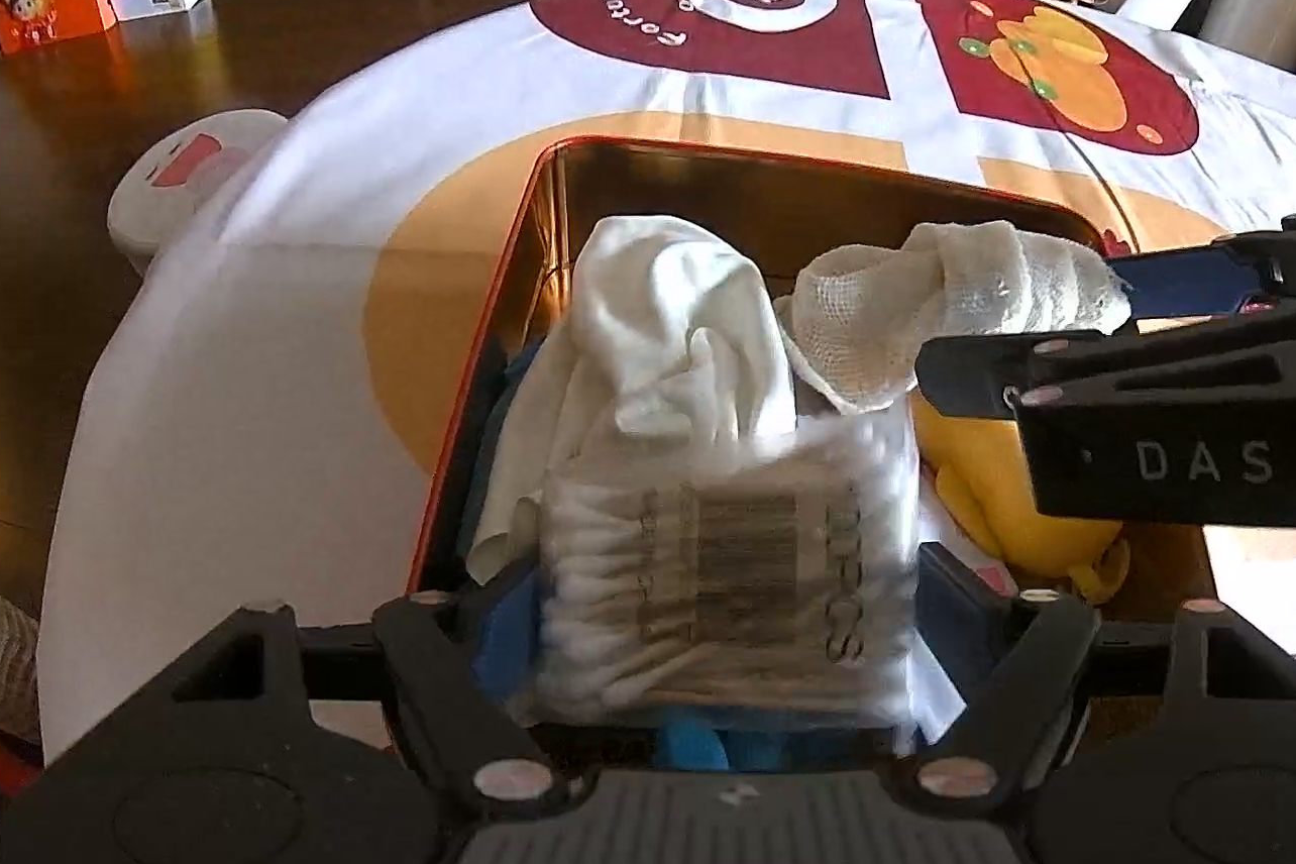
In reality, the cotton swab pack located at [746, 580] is 0.07 m wide.
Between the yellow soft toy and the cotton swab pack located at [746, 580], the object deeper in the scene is the yellow soft toy.
